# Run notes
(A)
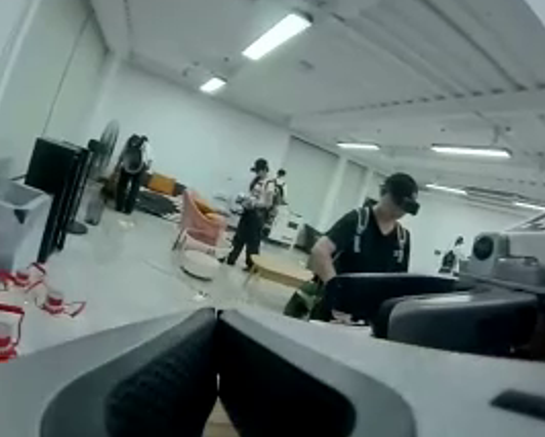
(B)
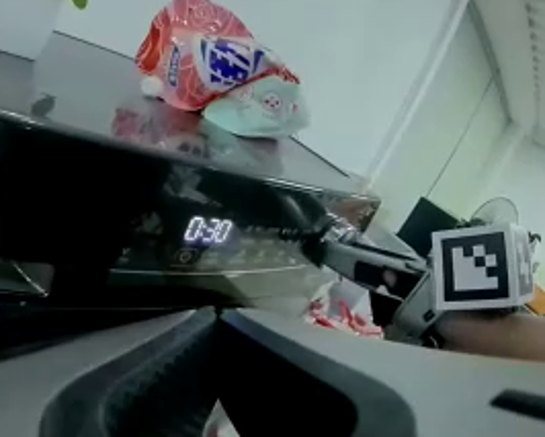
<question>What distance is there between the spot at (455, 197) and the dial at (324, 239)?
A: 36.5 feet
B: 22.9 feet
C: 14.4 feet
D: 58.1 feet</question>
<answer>C: 14.4 feet</answer>
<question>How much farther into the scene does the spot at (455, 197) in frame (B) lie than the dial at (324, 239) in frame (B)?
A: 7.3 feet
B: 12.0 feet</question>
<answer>B: 12.0 feet</answer>
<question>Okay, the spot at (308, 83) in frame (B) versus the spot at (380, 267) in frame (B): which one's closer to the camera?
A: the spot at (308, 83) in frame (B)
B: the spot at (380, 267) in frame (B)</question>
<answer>B: the spot at (380, 267) in frame (B)</answer>
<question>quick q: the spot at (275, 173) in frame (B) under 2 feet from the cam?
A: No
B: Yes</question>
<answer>B: Yes</answer>
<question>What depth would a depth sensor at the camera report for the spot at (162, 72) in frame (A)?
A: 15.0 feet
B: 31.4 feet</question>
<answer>A: 15.0 feet</answer>
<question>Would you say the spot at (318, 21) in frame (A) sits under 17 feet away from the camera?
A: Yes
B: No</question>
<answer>A: Yes</answer>
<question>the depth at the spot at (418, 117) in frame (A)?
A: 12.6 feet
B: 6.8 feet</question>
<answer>A: 12.6 feet</answer>
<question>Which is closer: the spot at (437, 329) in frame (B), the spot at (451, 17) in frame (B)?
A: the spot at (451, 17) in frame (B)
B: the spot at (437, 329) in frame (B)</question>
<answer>B: the spot at (437, 329) in frame (B)</answer>
